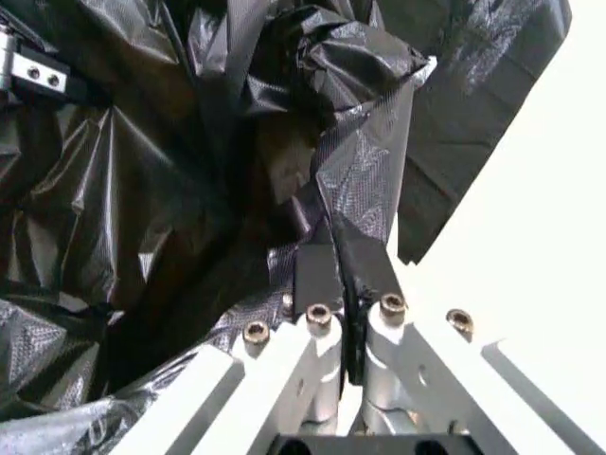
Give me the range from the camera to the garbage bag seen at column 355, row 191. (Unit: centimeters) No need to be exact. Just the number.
14
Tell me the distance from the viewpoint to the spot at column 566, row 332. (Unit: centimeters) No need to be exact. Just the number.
39
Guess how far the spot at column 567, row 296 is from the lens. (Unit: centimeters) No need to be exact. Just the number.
38
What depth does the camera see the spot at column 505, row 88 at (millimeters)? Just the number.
307
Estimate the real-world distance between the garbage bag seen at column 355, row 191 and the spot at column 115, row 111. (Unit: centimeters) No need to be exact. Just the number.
18
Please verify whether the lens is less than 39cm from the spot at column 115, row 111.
yes
